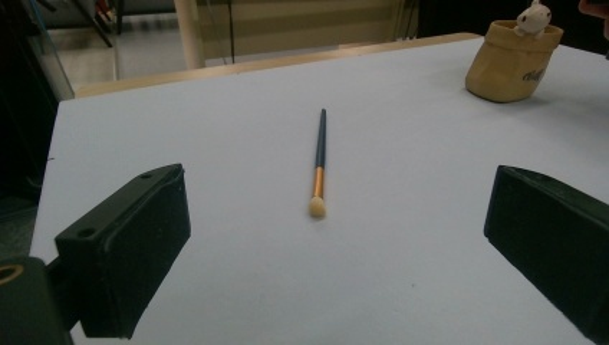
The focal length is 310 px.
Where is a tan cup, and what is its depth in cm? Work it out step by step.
Location: (510, 62)
Opposite edges: (482, 45), (543, 74)
Span in pixels = √((543 − 482)² + (74 − 45)²) = 68 px
Physical span ≈ 7.5 cm
Distance = focal length × physical span ÷ span in pixels = 310 × 7.5 ÷ 68 = 34.2 cm
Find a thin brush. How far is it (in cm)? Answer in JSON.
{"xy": [316, 204], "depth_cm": 21.0}
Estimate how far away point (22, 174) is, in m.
1.139
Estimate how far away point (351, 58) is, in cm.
48.8
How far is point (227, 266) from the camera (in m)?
0.180
